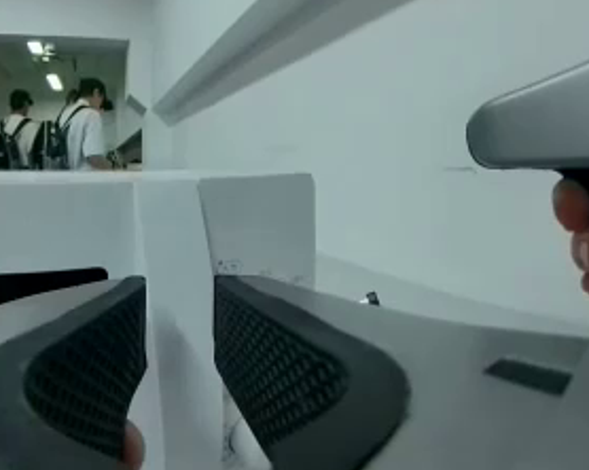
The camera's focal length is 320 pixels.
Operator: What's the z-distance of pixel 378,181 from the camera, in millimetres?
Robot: The depth is 771 mm.
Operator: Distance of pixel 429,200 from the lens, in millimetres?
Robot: 672 mm, roughly.
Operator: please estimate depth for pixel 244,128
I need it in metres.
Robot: Estimated at 1.281 m.
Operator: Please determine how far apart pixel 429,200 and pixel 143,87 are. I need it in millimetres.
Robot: ~2402 mm
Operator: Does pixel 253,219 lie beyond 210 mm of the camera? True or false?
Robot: false
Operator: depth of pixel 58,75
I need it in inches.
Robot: Estimated at 134.6 in.
